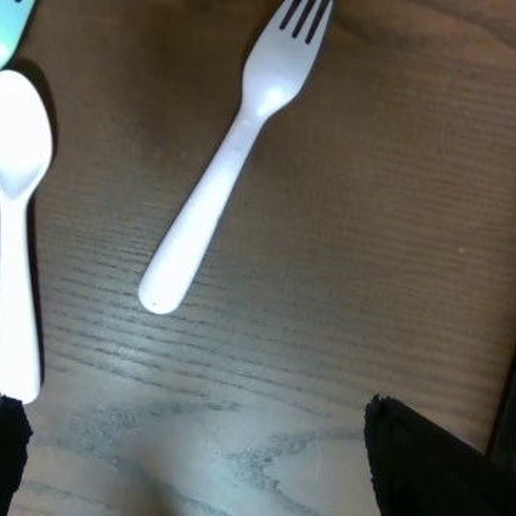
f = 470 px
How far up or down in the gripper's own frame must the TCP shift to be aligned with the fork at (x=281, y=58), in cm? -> Up: 6.2 centimeters
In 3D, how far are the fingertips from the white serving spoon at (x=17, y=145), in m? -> 0.158 meters
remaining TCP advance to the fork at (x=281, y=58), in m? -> 0.139 meters
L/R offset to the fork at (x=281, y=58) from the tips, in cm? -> Right: 3.8 centimeters
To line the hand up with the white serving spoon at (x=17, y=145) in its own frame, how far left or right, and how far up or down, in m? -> Left: 0.076 meters, then up: 0.027 meters
